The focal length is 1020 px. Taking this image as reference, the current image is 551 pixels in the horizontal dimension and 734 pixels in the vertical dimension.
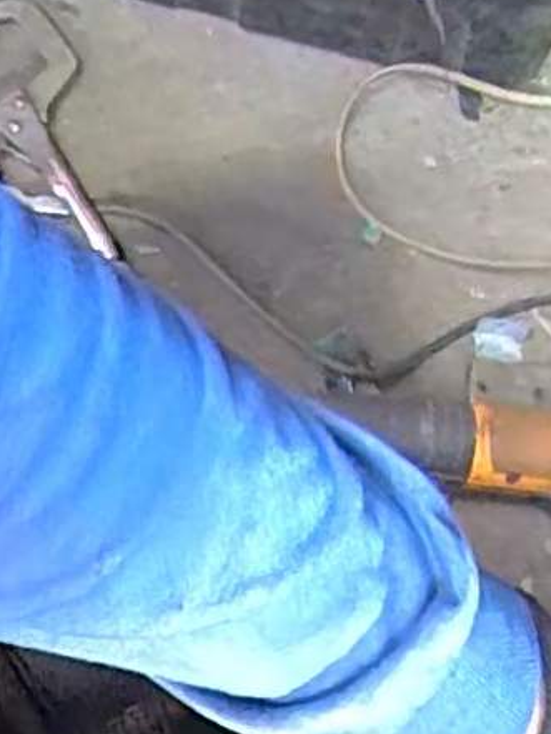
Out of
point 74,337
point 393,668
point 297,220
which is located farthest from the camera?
point 297,220

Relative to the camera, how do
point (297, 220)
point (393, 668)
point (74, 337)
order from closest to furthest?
point (74, 337) → point (393, 668) → point (297, 220)

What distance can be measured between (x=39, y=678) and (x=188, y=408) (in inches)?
17.91

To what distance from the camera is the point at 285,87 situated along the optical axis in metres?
0.850

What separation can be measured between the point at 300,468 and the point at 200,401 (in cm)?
3.2

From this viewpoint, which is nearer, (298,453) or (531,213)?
(298,453)

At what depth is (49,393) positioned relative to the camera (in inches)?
8.30

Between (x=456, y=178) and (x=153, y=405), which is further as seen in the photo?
(x=456, y=178)

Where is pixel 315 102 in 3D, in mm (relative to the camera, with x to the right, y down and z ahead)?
(30, -213, 844)

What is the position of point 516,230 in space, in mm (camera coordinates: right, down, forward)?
(186, -105, 824)

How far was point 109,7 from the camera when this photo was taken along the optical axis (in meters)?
0.865

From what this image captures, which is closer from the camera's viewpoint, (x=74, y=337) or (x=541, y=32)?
(x=74, y=337)

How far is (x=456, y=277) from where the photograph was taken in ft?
2.645

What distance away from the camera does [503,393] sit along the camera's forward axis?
731mm

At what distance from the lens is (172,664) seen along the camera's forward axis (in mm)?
257

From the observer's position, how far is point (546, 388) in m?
0.747

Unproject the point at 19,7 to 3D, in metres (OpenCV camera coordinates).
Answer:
(-0.212, -0.296, 0.839)

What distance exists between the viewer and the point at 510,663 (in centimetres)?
26.9

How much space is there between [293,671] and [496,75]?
70.7cm

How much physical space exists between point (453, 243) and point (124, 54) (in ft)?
1.019

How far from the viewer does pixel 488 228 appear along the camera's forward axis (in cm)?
82.2

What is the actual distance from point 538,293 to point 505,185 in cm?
9.5

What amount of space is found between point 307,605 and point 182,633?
0.031m
